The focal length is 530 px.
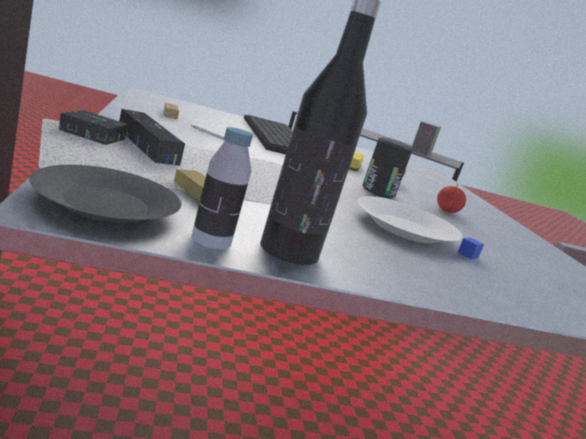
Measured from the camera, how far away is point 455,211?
1.11 m

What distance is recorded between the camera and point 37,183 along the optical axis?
582mm

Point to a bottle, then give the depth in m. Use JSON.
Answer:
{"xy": [223, 191], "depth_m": 0.575}

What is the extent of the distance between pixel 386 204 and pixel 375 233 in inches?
5.79

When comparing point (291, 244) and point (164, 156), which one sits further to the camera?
point (164, 156)

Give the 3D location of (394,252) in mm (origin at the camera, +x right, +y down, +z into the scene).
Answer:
(147, 47, 772)

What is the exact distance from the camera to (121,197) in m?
0.65

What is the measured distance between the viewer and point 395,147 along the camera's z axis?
3.461ft

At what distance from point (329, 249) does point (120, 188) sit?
28.0 cm

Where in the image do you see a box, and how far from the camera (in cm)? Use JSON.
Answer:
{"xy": [152, 137], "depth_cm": 85.0}

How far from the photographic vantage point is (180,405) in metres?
1.35

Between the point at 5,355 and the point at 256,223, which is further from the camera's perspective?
the point at 5,355

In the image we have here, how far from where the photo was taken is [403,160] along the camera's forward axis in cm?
106.8

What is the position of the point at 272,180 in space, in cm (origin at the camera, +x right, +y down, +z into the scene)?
(-3.7, -7.0, 95.2)

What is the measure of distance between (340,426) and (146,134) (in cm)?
98.6

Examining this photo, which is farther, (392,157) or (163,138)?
(392,157)

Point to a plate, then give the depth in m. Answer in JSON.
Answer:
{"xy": [409, 221], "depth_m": 0.948}

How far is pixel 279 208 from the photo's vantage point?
615 mm

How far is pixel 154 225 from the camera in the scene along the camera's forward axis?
0.61 metres

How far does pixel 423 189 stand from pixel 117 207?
0.86m
